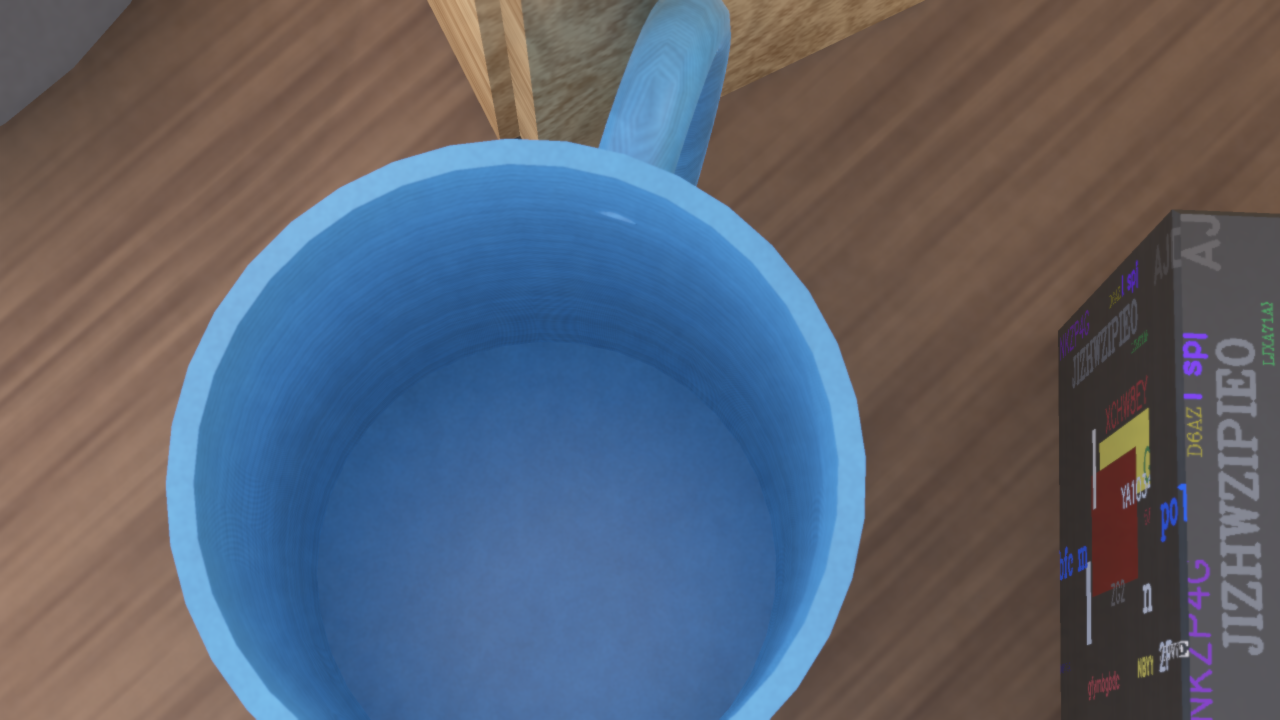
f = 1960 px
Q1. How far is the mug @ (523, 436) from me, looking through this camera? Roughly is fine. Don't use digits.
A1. twelve inches

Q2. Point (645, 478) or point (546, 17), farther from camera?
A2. point (645, 478)

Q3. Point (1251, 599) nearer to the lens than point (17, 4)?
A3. yes

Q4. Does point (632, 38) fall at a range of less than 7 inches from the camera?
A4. no

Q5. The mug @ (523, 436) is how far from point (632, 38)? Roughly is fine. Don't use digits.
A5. three inches

